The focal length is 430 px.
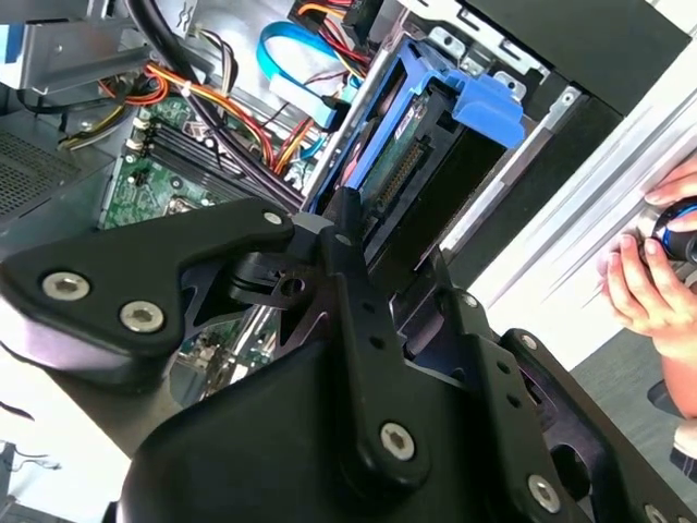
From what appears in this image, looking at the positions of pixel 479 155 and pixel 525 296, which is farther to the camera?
pixel 525 296

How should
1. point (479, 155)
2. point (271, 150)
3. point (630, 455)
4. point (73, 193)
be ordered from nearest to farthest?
1. point (630, 455)
2. point (479, 155)
3. point (271, 150)
4. point (73, 193)

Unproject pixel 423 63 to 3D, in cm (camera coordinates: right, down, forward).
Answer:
(2.4, -6.2, 13.7)

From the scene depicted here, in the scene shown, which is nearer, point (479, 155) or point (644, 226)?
point (479, 155)

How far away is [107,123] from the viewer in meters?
0.356

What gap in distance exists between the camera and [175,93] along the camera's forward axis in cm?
34.6

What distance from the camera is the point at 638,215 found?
0.391m

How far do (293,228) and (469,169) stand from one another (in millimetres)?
52

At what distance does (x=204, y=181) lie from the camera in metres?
0.381

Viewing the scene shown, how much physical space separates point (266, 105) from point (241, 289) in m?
0.297

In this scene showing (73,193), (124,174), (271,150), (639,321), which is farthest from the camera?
(639,321)

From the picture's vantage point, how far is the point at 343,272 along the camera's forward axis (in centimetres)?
9.9

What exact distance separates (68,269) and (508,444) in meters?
0.079

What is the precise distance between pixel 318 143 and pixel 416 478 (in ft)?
0.895

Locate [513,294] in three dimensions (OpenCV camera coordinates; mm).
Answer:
(172, 37, 446)

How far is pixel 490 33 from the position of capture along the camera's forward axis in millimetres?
177

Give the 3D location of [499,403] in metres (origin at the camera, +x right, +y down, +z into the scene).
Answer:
(0.029, 0.028, 0.083)

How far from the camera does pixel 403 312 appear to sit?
0.138 metres

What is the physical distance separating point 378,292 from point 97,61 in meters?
0.266

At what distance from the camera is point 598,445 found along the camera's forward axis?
93 mm

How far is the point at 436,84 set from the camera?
0.127 meters

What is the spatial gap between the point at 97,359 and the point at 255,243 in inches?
1.79
